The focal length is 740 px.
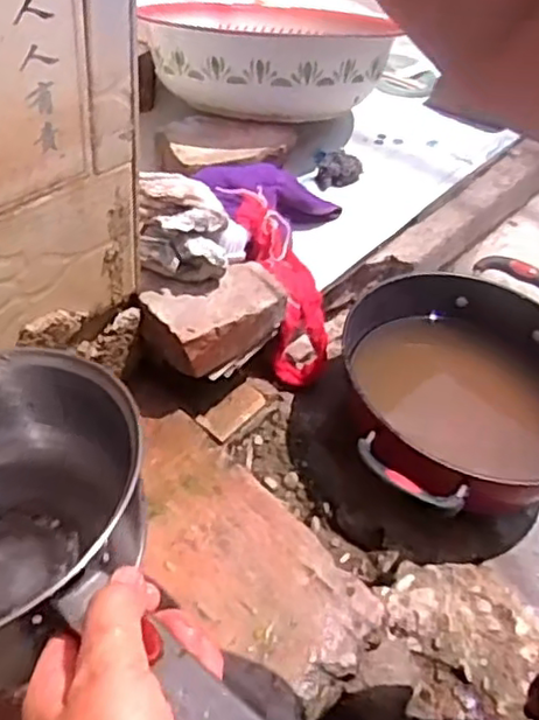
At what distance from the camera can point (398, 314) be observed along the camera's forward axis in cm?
79.8

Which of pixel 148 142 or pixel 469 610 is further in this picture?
pixel 148 142

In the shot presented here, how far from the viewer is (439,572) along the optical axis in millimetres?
681

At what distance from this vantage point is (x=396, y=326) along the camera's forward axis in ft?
2.612

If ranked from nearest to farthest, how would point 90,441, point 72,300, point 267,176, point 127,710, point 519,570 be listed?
point 127,710, point 90,441, point 72,300, point 519,570, point 267,176

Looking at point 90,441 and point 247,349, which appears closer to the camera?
point 90,441

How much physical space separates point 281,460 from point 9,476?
1.094ft

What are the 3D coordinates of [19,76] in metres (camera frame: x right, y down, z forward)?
(-0.168, -0.189, 0.462)

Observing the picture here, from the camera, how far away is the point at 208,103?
85.8cm

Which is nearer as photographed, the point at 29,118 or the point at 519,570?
the point at 29,118

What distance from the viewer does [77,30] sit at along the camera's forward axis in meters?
0.452

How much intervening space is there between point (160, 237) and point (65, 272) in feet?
0.420

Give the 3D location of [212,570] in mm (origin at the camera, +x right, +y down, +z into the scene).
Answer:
(-49, 171, 647)

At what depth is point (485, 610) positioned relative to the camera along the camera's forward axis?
66.8cm

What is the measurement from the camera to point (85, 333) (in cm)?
66.9

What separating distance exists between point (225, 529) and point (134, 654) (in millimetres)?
375

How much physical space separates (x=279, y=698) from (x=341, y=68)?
0.631 metres

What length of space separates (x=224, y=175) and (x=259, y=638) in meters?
0.442

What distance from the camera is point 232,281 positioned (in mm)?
724

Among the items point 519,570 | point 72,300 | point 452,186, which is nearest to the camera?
point 72,300

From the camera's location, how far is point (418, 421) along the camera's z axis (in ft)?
2.504

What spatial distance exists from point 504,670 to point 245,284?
1.283ft

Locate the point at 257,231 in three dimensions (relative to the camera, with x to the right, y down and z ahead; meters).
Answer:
(-0.013, -0.136, 0.766)
